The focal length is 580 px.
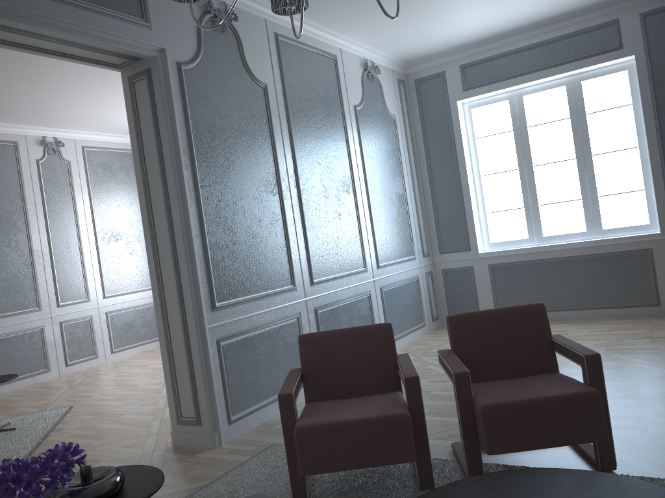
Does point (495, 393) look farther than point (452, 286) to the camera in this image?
No

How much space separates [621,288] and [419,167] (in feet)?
7.34

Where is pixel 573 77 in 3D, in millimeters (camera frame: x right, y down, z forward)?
(2242, -1507, 5366)

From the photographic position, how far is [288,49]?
13.9 ft

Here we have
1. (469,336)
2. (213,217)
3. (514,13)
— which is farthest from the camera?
(514,13)

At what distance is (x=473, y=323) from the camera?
262 cm

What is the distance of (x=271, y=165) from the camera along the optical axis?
12.8 ft

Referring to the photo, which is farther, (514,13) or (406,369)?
(514,13)

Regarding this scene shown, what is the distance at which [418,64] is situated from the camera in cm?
595

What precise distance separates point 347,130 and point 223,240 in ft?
6.04

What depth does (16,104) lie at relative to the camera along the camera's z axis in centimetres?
543

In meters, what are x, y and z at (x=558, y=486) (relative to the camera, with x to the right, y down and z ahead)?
(0.66, 0.72, 1.68)

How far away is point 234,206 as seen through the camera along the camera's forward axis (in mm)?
3544

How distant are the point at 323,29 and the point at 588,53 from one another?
94.7 inches

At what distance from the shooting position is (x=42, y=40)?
275cm

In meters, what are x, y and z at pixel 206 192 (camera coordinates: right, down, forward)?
(-0.74, -0.27, 3.35)

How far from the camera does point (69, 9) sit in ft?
8.96

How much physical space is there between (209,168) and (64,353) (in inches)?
160

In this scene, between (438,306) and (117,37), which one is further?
(438,306)

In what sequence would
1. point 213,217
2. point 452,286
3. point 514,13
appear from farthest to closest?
1. point 452,286
2. point 514,13
3. point 213,217

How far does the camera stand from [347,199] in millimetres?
4702

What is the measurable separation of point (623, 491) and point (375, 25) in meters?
4.01

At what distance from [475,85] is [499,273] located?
6.14 ft
